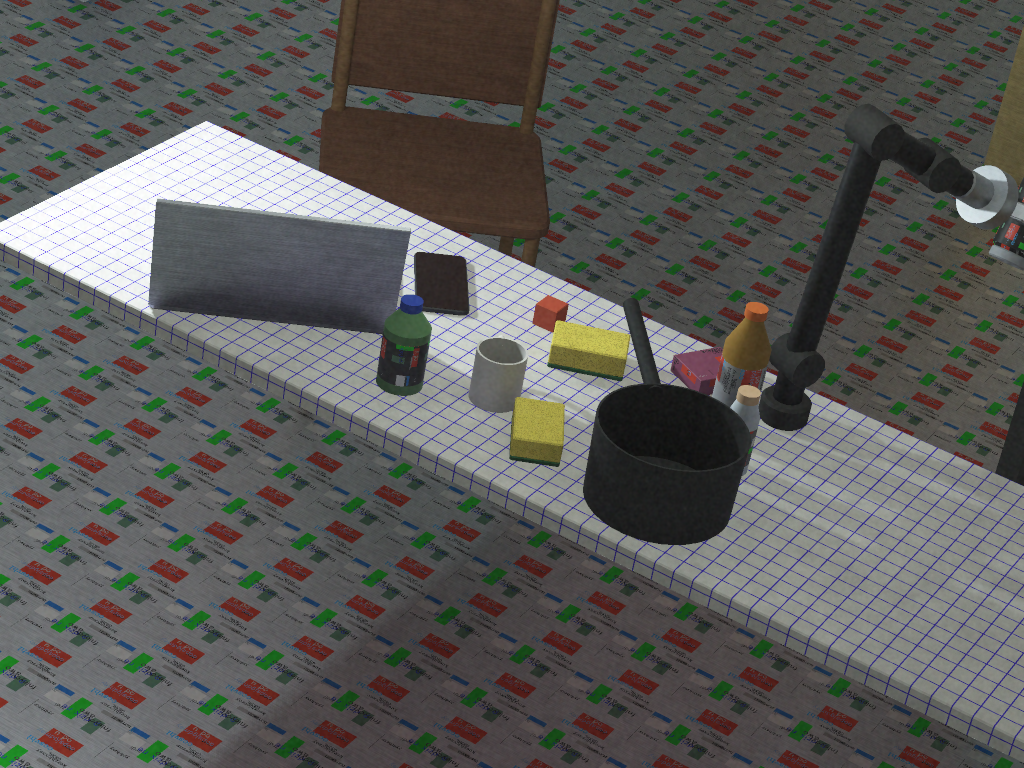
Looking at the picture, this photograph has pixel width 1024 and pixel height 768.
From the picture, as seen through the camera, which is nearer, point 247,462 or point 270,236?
point 270,236

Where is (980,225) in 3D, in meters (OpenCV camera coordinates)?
(0.639, -0.216, 3.461)

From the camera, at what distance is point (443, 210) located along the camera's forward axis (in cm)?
476.6

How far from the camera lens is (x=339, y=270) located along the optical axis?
3.418 metres

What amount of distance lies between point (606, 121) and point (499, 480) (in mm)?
3099

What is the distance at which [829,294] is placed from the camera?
132.98 inches

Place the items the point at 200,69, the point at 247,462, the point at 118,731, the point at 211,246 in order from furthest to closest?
the point at 200,69
the point at 247,462
the point at 118,731
the point at 211,246

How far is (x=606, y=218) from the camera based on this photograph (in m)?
5.826

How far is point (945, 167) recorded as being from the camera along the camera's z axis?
11.002ft

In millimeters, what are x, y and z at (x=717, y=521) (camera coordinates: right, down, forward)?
(260, 174, 3215)

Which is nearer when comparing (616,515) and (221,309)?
(616,515)

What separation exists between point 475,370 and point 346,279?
8.61 inches

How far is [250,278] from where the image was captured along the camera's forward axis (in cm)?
343.2

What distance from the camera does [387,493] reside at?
4.766m

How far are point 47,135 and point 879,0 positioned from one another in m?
2.593

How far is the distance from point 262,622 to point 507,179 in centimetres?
105.4

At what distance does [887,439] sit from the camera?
349.3cm
